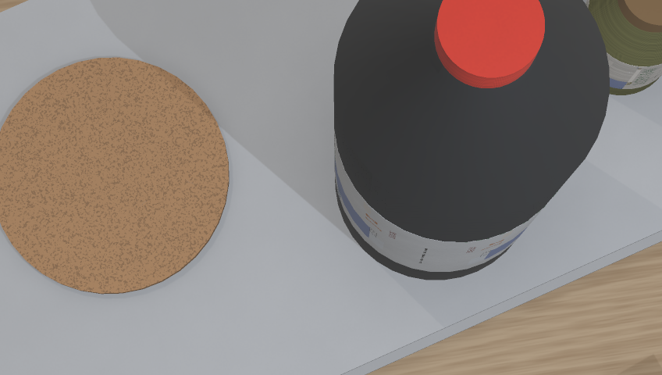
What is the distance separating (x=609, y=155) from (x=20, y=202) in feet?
0.85

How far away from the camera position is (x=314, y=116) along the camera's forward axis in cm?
84.3

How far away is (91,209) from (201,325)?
6.9cm

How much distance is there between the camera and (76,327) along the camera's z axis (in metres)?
0.83

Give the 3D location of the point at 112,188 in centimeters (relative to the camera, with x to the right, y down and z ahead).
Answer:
(-9.5, 0.1, 83.5)

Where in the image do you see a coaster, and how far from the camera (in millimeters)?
(111, 175), 835 millimeters

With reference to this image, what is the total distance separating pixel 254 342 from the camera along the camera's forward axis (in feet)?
2.72

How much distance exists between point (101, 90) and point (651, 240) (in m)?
0.31

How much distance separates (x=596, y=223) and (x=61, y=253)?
0.23 meters

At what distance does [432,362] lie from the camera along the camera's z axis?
38.61 inches

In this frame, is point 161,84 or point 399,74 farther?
point 161,84

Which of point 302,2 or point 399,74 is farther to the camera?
point 302,2

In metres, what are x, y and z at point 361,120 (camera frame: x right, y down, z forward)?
(0.009, -0.021, 0.596)

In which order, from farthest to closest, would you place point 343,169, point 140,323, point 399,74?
point 140,323 > point 343,169 > point 399,74

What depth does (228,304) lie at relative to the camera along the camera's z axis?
832 millimetres

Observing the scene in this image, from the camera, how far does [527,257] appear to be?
32.83 inches

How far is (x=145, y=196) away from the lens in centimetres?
83.4

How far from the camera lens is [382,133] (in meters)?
0.59
